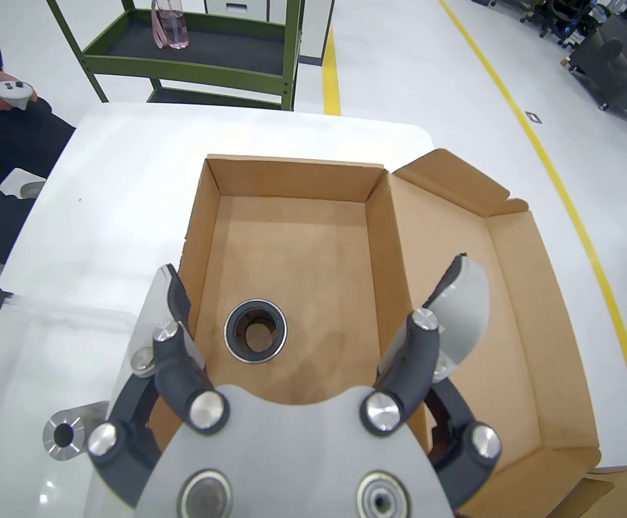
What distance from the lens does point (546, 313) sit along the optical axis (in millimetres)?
275

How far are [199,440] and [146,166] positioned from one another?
1.254 ft

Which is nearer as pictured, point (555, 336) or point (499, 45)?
point (555, 336)

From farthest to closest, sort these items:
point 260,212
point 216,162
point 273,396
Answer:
point 260,212 > point 216,162 > point 273,396

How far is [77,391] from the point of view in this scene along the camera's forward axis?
215 millimetres

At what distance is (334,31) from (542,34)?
9.097ft

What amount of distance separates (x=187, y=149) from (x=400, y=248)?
0.330 meters

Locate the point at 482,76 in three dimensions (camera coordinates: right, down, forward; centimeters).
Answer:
(133.9, -132.5, 166.6)

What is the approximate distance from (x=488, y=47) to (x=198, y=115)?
112.97 inches

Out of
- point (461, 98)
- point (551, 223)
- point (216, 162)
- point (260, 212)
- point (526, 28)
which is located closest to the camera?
point (216, 162)

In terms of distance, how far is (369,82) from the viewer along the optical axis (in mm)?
1464

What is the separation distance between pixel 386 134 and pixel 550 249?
1.284 m

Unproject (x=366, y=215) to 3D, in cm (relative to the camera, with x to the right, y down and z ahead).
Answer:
(7.9, -4.6, 31.6)

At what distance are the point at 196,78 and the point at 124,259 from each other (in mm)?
663

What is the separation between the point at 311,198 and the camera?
321 millimetres

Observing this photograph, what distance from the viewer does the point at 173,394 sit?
0.218 feet

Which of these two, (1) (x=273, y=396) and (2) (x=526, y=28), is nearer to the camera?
(1) (x=273, y=396)

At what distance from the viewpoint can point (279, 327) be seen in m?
0.190

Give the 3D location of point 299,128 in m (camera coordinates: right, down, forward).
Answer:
(-0.014, -0.195, 0.376)

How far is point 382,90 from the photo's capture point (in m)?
1.444

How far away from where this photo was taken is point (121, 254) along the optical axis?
27.6cm

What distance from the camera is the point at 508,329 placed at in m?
0.274

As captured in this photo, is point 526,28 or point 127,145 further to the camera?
point 526,28
